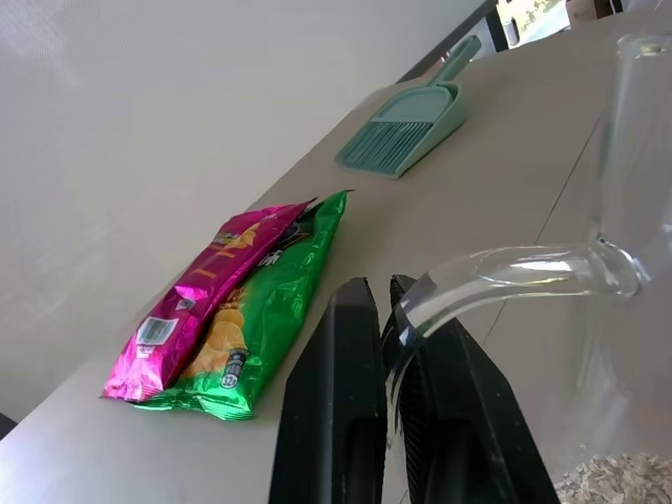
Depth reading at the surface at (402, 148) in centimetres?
About 40.9 centimetres.

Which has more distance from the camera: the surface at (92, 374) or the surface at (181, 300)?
The surface at (92, 374).

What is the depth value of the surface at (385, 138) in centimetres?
About 44.5 centimetres.

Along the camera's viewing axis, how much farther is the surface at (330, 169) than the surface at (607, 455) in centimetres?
About 37.8 centimetres.

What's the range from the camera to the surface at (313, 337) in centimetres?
About 7.3 centimetres.

